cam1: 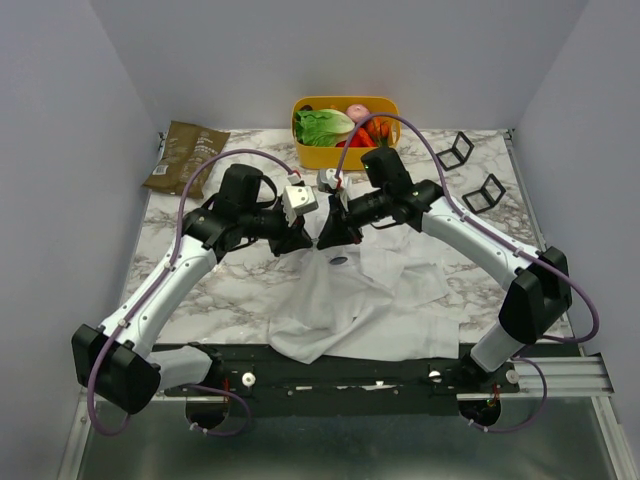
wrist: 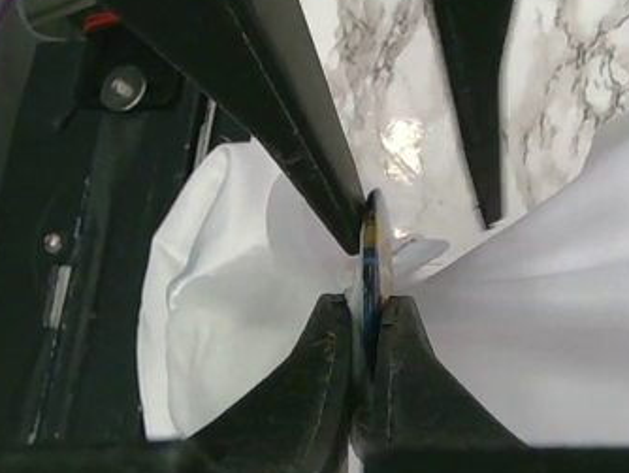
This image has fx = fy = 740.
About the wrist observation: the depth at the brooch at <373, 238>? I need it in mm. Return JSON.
{"result_mm": 140}
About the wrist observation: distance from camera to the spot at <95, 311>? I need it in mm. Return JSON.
{"result_mm": 433}
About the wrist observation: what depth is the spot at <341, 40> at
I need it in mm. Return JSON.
{"result_mm": 426}
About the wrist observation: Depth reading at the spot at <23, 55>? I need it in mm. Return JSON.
{"result_mm": 504}
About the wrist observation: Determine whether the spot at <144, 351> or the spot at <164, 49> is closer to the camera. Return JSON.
{"result": "spot at <164, 49>"}
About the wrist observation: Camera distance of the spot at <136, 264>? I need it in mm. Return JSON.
{"result_mm": 433}
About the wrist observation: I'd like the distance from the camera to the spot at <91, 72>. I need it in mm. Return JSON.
{"result_mm": 476}
